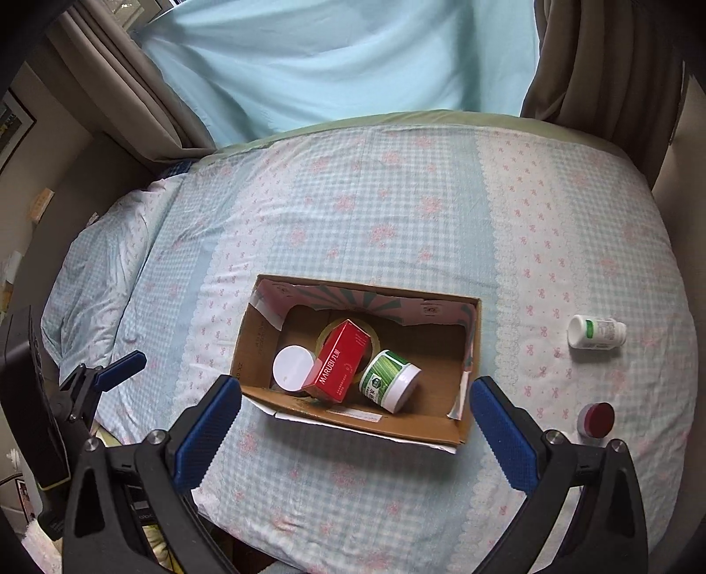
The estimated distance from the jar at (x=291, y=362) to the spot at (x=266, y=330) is 6.9 cm.
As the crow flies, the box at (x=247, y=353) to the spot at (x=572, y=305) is 51.2 cm.
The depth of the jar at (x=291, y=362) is 38.4 cm.
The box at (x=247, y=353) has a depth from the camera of 37.5 cm.
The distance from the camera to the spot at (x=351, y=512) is 31.2 cm.
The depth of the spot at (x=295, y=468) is 36.3 cm.
